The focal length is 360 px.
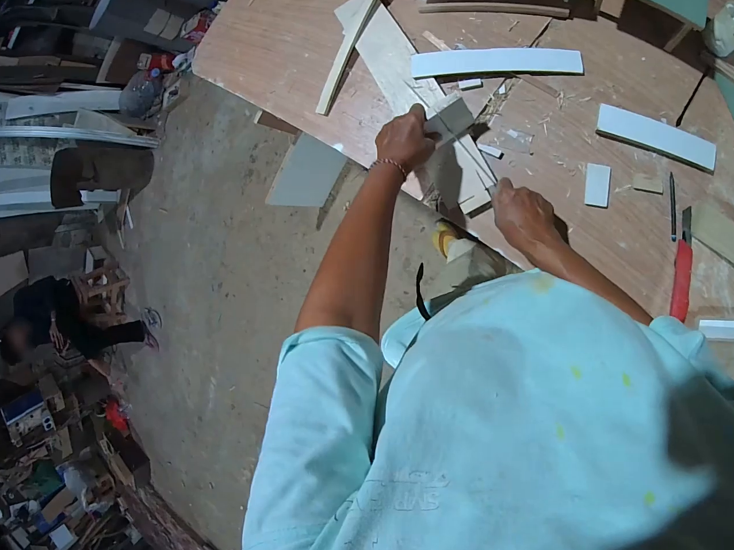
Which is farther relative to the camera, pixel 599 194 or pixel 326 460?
pixel 599 194

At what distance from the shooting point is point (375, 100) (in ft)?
1.78

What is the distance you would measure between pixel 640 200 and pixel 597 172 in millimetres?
79

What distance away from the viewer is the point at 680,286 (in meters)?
0.36

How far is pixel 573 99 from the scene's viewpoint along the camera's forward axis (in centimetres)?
41.1

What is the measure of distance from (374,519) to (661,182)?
542mm

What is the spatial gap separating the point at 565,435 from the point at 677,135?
473mm

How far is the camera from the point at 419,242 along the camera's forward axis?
1299mm

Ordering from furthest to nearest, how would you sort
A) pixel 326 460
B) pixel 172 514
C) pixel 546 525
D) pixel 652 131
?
pixel 172 514, pixel 652 131, pixel 326 460, pixel 546 525

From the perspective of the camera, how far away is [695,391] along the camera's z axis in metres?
0.14

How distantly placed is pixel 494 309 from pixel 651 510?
202 mm

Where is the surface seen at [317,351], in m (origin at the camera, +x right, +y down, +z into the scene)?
(-0.037, 0.054, 0.253)

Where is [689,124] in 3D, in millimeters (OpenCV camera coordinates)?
(463, -253, 333)

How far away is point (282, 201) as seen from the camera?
3.714 ft

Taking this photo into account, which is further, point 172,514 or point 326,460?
point 172,514

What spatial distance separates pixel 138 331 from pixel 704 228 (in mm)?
3126

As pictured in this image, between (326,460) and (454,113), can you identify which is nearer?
(326,460)

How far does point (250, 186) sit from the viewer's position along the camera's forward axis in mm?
1666

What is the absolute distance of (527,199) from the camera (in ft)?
1.29

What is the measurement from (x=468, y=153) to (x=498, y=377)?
0.36 m

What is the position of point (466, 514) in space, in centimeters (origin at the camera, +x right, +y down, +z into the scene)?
(4.4, 12.2, 14.5)

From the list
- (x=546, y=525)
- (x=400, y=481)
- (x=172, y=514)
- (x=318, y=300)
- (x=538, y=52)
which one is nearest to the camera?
(x=546, y=525)

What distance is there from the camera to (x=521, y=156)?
1.498 feet
